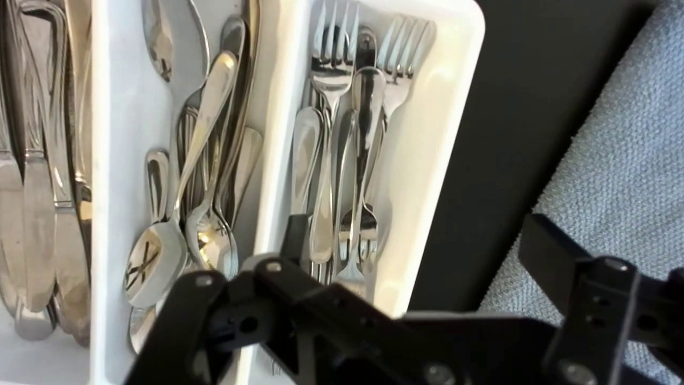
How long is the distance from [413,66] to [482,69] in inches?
2.05

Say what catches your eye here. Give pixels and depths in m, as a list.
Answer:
- folded grey-blue cloth [624, 160]: 0.271 m
- white plastic cutlery tray [427, 160]: 0.236 m
- silver metal spoons [156, 260]: 0.247 m
- silver metal knives [39, 229]: 0.241 m
- shiny silver metal forks [332, 81]: 0.246 m

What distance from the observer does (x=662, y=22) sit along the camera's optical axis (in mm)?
253

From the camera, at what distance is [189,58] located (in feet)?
0.746

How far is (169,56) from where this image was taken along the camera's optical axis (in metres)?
0.223

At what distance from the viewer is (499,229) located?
0.302 meters

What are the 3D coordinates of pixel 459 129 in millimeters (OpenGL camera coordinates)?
(80, 45, -275)

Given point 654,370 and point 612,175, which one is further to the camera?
point 654,370

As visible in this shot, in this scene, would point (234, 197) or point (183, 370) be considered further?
point (234, 197)

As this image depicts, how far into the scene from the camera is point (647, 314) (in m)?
0.113

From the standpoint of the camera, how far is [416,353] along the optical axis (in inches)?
2.88

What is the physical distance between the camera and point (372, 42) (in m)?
0.244

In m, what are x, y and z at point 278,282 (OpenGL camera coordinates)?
(-0.019, -0.025, -0.109)

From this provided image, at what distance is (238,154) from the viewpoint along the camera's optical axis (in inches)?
9.62

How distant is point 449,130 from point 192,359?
183 millimetres

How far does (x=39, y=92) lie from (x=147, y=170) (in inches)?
2.87

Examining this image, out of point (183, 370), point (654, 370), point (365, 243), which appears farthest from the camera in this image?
point (654, 370)

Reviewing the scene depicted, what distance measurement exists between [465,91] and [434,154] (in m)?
0.039
